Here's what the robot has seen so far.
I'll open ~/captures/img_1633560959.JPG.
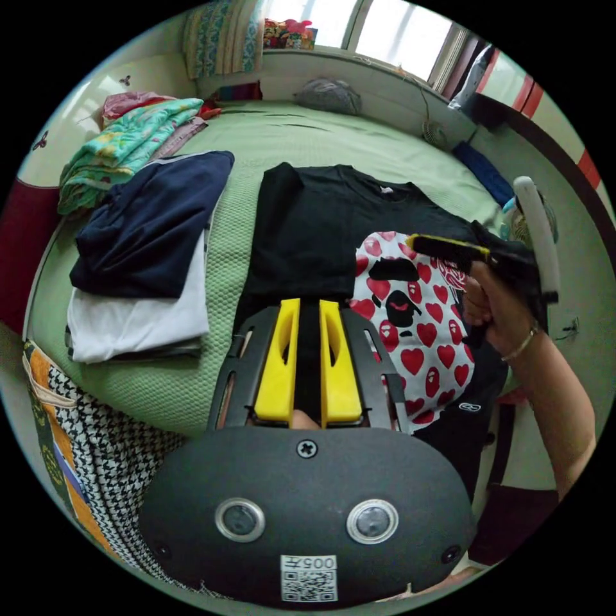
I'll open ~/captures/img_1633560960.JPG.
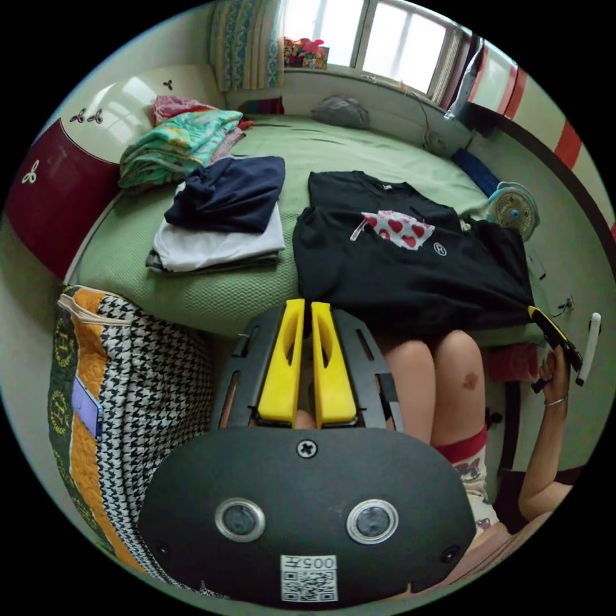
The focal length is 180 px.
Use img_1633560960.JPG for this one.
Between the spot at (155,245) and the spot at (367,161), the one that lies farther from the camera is the spot at (367,161).
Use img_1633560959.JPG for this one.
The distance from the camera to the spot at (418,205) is 39.3 centimetres.
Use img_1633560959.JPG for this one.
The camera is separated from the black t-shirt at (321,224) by 29.7 centimetres.
